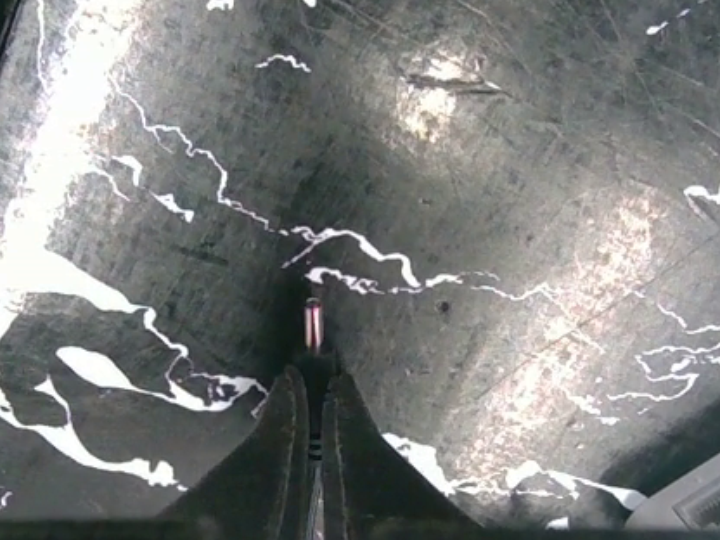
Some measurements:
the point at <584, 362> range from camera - 15.6 centimeters
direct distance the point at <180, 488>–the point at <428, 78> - 9.7 centimeters
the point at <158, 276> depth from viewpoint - 14.2 centimeters
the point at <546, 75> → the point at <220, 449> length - 9.7 centimeters
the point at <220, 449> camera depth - 15.4 centimeters
